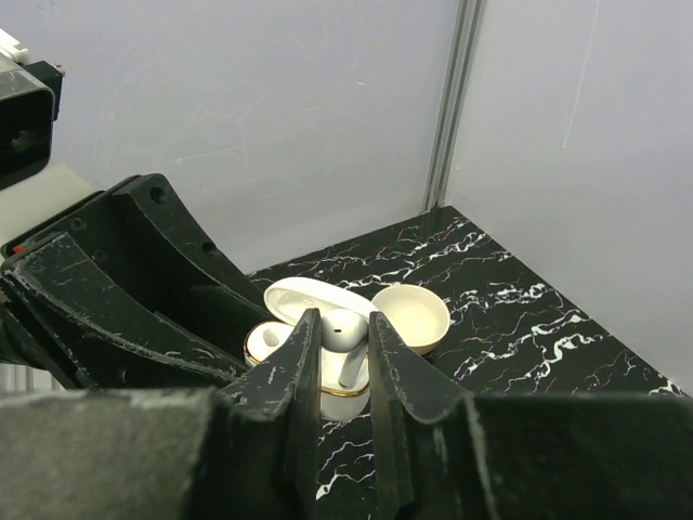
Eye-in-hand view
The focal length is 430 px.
### Camera-to-spot at (233, 63) range? Measure in cm.
Approximately 56.0 centimetres.

### Is it the spot at (650, 154) or the spot at (216, 326) that's farther from the camera?
The spot at (650, 154), I'd say.

### Give me the range from the camera to the spot at (185, 346). Measure in cm.
16.0 centimetres from the camera.

### In this picture, how far from the camera is the spot at (416, 348)? Measure in cm.
Close to 57.2 centimetres.

### Which is closer: the spot at (323, 137), the spot at (127, 189)?
The spot at (127, 189) is in front.

### Not the pixel distance, the real one: how far is the spot at (233, 63) from the spot at (185, 346)? Measure in cm.
About 50.7 centimetres, straight-line.

